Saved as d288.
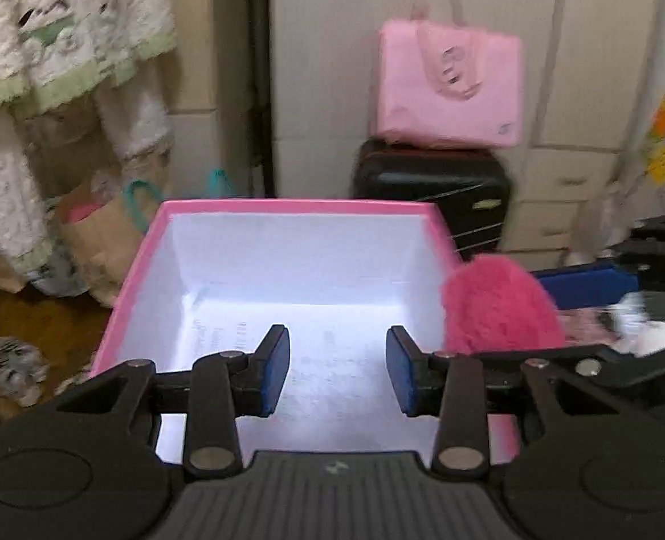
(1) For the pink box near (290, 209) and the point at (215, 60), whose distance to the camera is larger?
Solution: the point at (215, 60)
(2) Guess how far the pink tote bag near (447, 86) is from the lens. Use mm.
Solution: 818 millimeters
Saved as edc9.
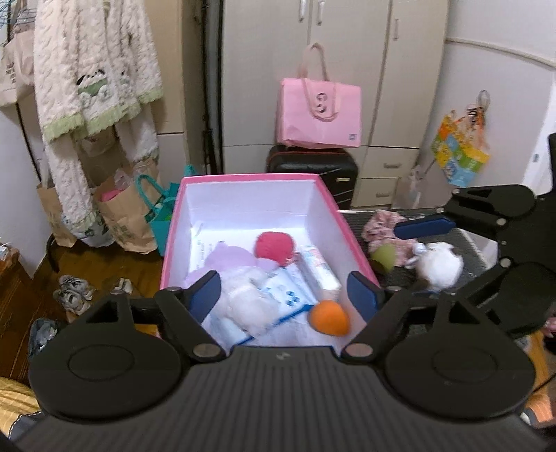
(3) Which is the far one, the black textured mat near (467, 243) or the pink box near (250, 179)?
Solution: the black textured mat
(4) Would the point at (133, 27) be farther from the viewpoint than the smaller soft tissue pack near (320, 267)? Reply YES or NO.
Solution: YES
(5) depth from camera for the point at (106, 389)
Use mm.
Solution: 36 millimeters
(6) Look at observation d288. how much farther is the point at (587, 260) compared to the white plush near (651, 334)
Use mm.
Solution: 939 millimeters
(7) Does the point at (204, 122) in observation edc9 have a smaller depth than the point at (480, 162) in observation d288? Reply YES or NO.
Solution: NO
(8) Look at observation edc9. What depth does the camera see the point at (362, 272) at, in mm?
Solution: 260 millimeters
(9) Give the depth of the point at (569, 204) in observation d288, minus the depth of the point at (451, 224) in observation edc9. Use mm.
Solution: 1002 millimeters
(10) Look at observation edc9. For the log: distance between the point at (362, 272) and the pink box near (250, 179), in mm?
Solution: 211 millimeters
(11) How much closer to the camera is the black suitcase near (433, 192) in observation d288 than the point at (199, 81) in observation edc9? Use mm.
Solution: 229 millimeters
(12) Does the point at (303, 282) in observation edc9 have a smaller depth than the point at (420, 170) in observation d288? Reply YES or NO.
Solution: YES
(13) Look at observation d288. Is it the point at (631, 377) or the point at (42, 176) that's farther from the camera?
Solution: the point at (42, 176)
